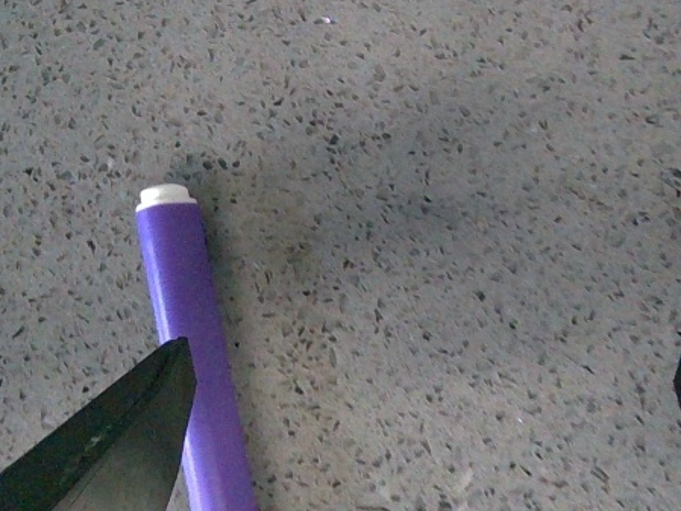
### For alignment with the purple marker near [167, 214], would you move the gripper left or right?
Aligning the TCP with the purple marker near [167, 214] requires a shift to the left.

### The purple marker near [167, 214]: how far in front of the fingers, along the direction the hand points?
The gripper's remaining advance to be level with the purple marker near [167, 214] is 52 mm.

